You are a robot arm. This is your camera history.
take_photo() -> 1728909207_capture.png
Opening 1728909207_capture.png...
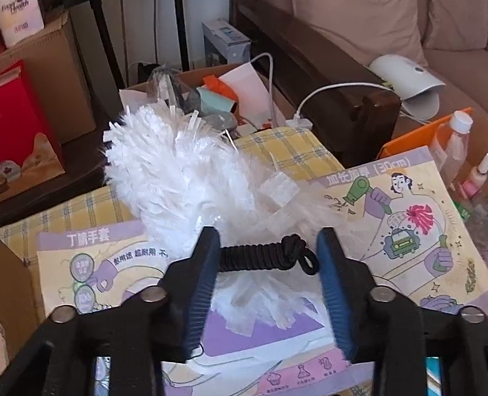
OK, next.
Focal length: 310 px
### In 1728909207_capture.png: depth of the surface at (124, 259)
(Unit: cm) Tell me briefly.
The surface at (124, 259) lies at roughly 19.6cm from the camera.

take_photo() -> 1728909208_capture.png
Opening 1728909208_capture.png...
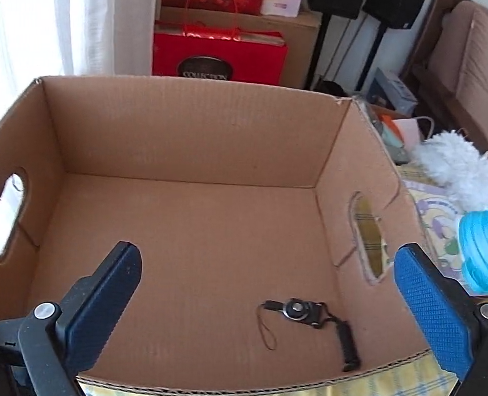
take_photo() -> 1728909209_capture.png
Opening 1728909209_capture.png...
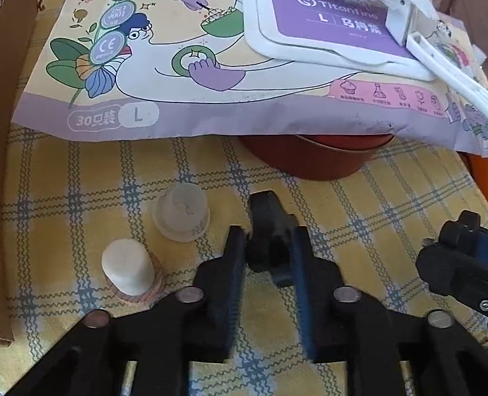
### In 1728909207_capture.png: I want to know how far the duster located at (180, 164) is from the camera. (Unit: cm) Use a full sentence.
The duster located at (180, 164) appears at a camera distance of 15.8cm.

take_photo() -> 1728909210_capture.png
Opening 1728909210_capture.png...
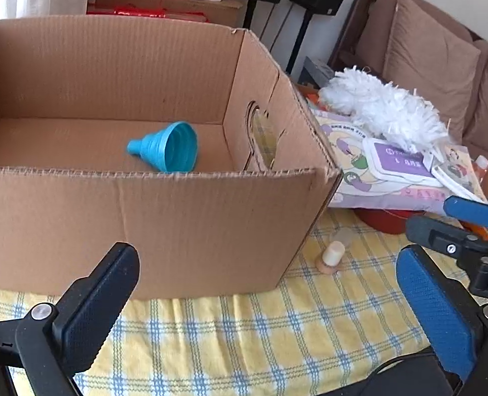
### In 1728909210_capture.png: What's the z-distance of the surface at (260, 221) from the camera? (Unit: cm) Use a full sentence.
The distance between the lens and the surface at (260, 221) is 18.2cm.

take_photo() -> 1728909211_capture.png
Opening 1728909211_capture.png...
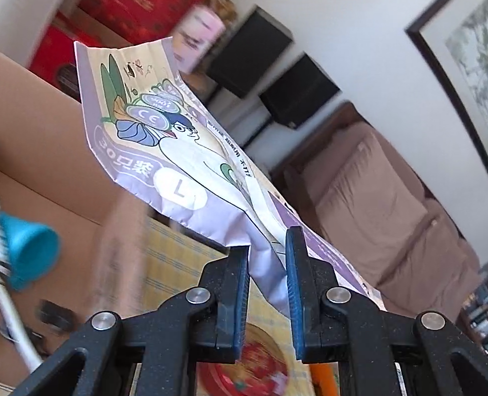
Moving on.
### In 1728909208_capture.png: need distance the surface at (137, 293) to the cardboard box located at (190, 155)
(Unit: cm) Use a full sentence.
The estimated distance from the cardboard box located at (190, 155) to the surface at (137, 293) is 16.2cm.

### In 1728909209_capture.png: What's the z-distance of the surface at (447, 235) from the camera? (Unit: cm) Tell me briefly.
The surface at (447, 235) is at a depth of 11.1cm.

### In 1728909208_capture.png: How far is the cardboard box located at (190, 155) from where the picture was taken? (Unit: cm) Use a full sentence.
The cardboard box located at (190, 155) has a depth from the camera of 34.5cm.

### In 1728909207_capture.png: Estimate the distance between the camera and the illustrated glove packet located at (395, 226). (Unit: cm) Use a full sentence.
Looking through the camera, the illustrated glove packet located at (395, 226) is about 19.4cm away.

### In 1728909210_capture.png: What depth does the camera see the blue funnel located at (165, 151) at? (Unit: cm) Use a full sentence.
The camera sees the blue funnel located at (165, 151) at a depth of 29.0cm.

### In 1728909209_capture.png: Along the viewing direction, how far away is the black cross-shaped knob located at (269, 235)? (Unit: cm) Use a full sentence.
The distance from the camera to the black cross-shaped knob located at (269, 235) comes out to 12.1cm.

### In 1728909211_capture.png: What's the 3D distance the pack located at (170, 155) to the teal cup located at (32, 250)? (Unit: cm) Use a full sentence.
The estimated distance from the teal cup located at (32, 250) to the pack located at (170, 155) is 22.2cm.

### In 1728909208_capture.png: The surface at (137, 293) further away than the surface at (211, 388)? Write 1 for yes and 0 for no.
1

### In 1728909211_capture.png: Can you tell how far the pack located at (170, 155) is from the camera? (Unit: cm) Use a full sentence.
As far as I can tell, the pack located at (170, 155) is 11.2cm from the camera.

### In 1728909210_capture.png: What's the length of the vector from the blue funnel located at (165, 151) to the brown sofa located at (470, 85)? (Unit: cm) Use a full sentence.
distance from the blue funnel located at (165, 151) to the brown sofa located at (470, 85) is roughly 137.1cm

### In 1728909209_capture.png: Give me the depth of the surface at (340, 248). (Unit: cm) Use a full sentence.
The distance from the camera to the surface at (340, 248) is 16.2cm.

